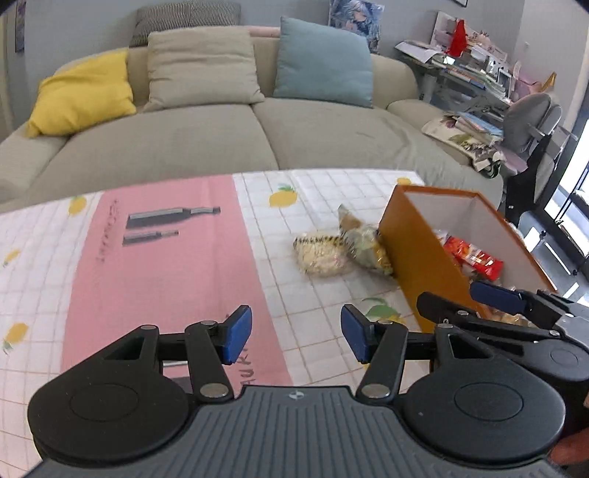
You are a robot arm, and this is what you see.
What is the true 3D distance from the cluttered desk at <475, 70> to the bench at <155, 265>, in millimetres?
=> 1473
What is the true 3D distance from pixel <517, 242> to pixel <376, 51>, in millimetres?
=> 1323
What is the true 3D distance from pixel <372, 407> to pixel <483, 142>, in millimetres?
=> 1222
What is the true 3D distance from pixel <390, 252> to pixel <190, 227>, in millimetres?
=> 326
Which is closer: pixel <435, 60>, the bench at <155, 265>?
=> bench at <155, 265>
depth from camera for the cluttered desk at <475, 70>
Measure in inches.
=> 35.2
